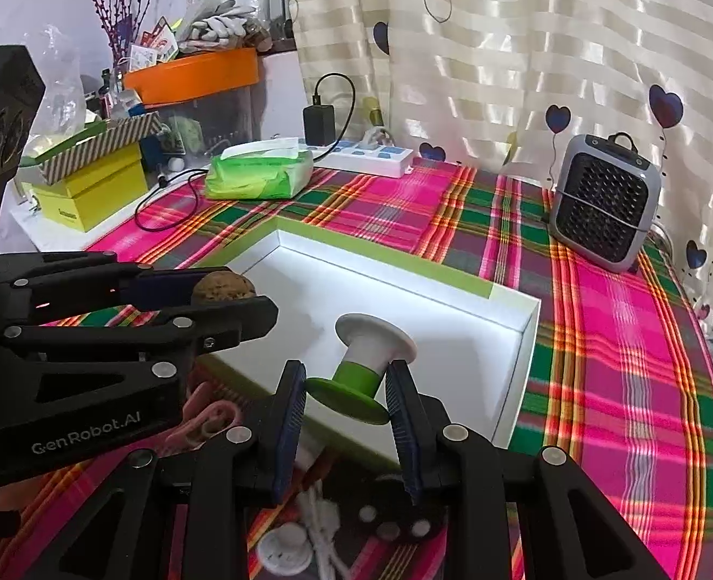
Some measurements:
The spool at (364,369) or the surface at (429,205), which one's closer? The spool at (364,369)
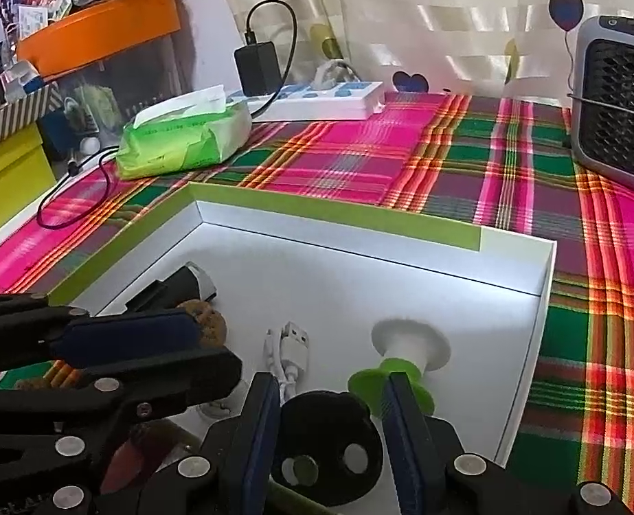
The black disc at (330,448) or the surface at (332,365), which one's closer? The black disc at (330,448)
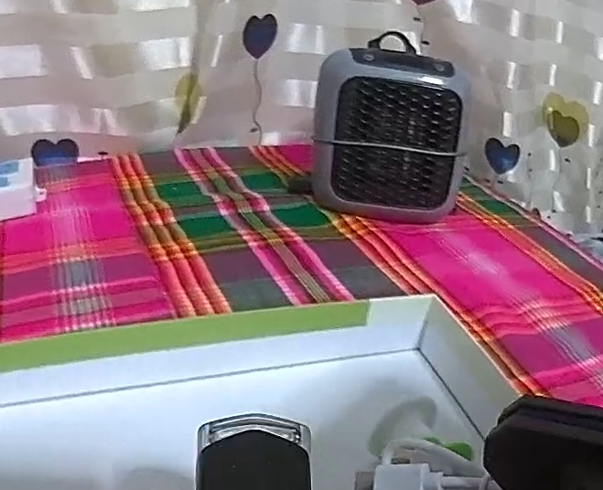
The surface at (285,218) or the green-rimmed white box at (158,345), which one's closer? The green-rimmed white box at (158,345)
